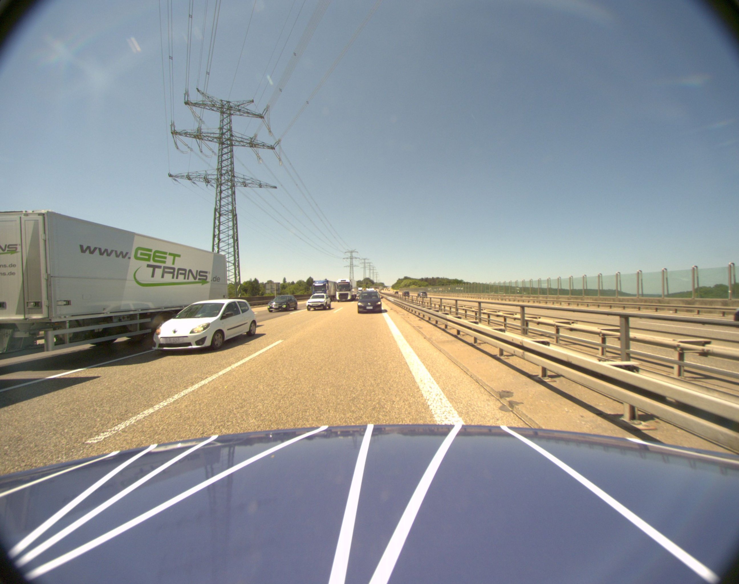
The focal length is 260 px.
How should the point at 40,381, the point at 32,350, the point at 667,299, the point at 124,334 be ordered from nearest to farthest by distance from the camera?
the point at 40,381, the point at 32,350, the point at 124,334, the point at 667,299

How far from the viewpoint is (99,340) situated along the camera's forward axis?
8.90 meters

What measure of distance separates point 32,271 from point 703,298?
113ft

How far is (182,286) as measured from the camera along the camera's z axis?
10037 millimetres

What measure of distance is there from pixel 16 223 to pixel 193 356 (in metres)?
4.65

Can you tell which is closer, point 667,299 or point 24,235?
point 24,235

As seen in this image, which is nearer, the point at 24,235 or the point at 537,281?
the point at 24,235

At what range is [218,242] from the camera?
74.7 m

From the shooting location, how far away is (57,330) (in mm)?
6020

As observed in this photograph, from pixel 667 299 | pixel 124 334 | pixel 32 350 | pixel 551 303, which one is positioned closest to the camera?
pixel 32 350

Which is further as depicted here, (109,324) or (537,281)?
(537,281)

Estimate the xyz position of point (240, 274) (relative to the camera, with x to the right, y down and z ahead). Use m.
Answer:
(-38.41, -6.10, 76.59)

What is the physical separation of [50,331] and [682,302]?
34.3 metres

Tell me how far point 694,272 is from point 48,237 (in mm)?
34344

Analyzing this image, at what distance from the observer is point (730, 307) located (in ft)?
57.0

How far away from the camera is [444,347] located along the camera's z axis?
23.2 ft

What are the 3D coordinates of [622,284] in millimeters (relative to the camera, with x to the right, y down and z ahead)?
(24711, -1046, 25525)

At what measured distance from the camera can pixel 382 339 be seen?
9.02m

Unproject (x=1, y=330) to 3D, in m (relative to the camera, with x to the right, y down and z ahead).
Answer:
(-9.03, 0.87, 6.34)

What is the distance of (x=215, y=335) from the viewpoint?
7585 millimetres

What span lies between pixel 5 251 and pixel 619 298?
37.8 metres

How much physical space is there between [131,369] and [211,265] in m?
6.52

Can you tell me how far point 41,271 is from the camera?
5.77 m
